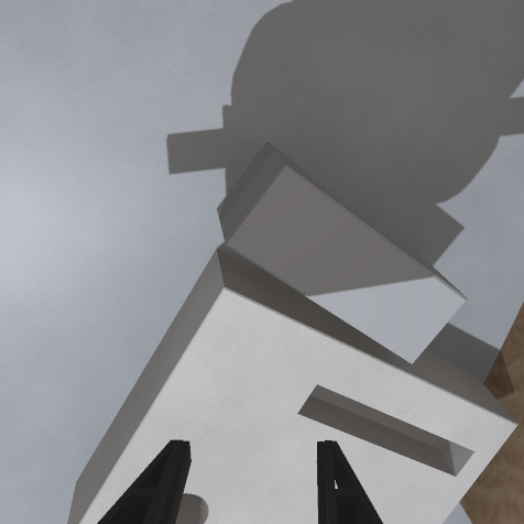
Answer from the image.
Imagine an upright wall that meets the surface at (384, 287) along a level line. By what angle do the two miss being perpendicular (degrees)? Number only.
0

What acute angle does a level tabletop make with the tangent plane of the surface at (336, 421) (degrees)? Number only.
90

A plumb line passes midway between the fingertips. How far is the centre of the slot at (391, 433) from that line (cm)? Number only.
7

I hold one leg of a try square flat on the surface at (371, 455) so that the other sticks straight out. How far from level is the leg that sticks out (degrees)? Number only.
90

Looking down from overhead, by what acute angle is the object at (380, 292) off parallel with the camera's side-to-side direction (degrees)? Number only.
37

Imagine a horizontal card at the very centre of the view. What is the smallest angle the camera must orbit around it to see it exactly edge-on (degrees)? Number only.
66

